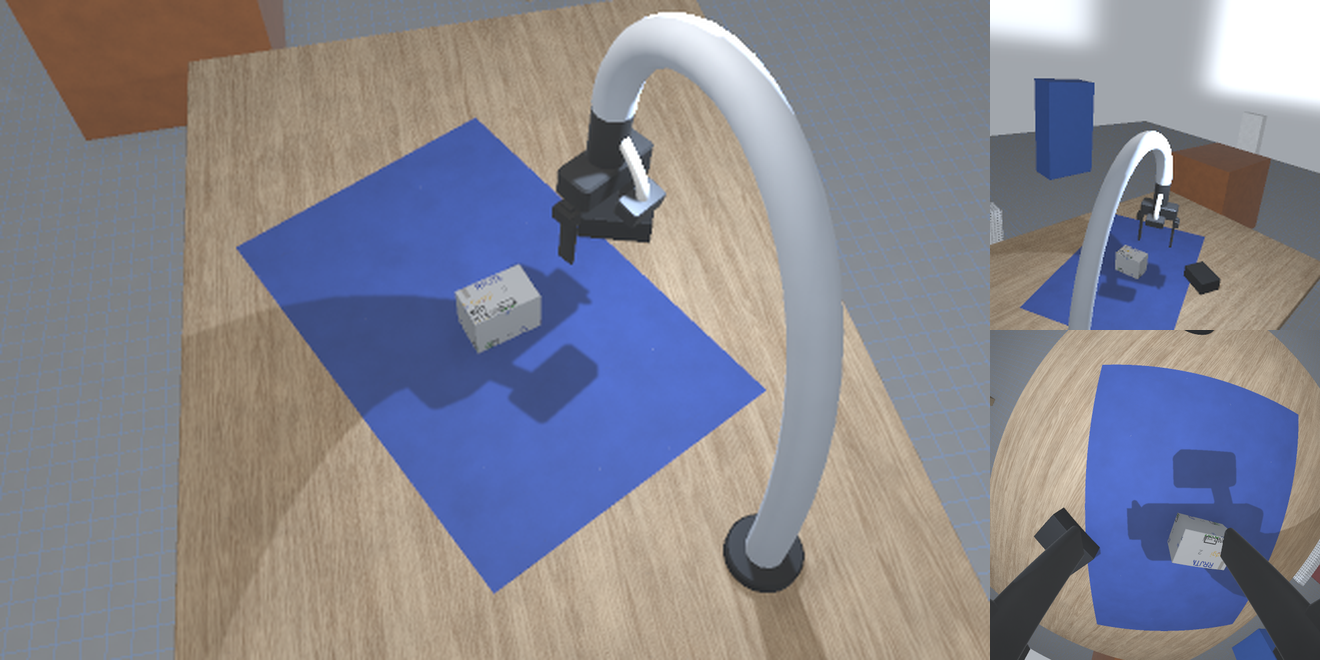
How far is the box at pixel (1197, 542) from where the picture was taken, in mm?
Somewhere near 232 mm.
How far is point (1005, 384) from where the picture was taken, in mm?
Somewhere near 755 mm.
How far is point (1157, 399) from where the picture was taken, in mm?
Somewhere near 250 mm.
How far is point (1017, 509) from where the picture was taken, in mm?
Somewhere near 285 mm.
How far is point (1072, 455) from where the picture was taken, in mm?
Somewhere near 266 mm.
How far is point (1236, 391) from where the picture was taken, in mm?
Somewhere near 247 mm.
